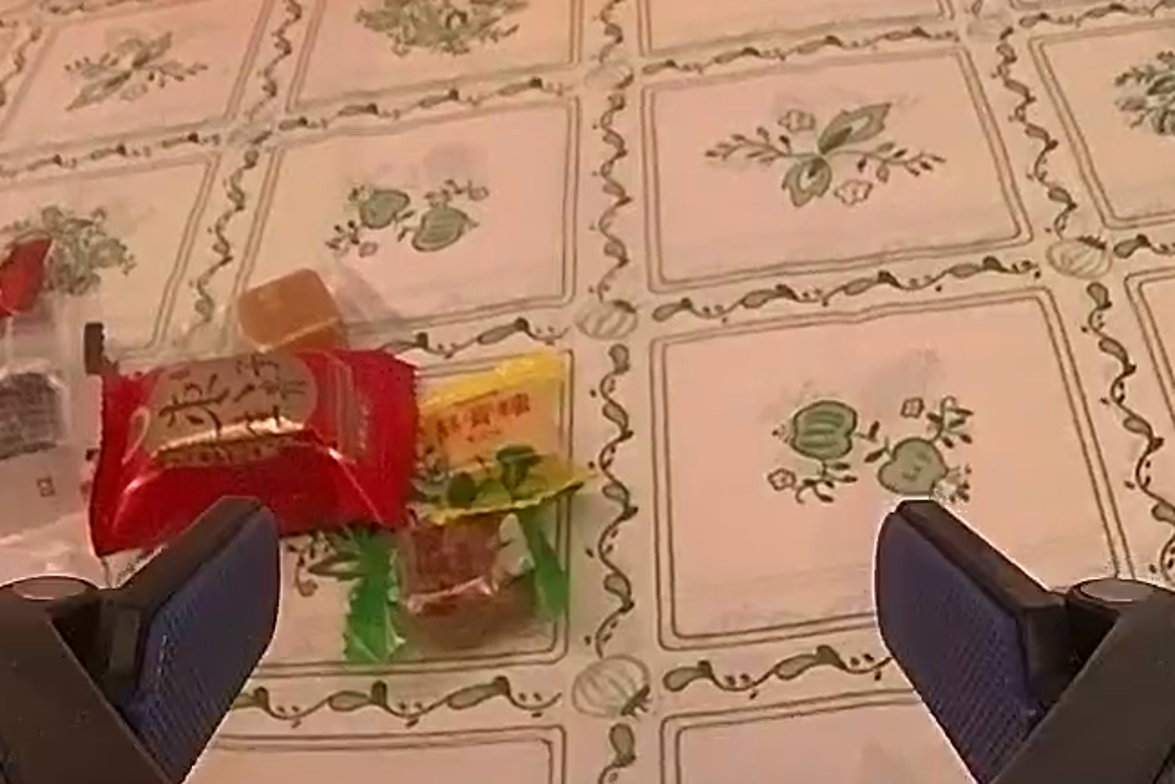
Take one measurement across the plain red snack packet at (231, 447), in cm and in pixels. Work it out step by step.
True span: about 6.4 cm
Edges: (99, 460), (416, 430)
Span in pixels = sqrt((416 - 99)^2 + (460 - 430)^2) = 318 px
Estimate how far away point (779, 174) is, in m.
0.317
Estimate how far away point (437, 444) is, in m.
0.260
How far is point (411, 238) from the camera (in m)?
0.326
